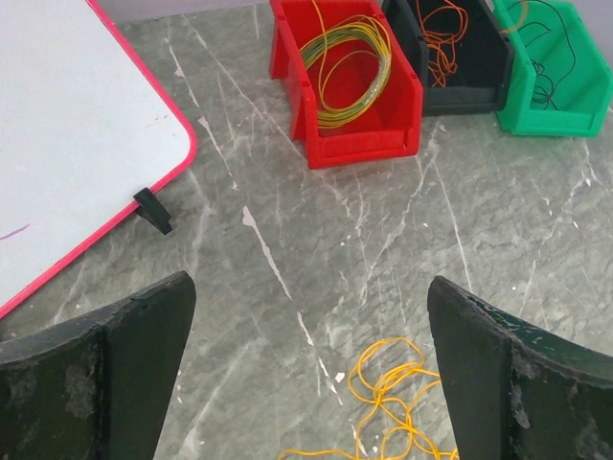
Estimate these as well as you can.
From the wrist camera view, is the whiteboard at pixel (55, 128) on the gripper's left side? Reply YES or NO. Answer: YES
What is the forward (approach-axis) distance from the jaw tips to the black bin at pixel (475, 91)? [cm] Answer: 34.7
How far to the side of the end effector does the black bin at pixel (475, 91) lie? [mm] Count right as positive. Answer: 175
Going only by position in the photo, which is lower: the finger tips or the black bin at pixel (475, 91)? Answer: the finger tips
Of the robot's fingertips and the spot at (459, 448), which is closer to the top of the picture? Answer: the robot's fingertips
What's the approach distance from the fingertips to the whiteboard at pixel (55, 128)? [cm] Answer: 15.9
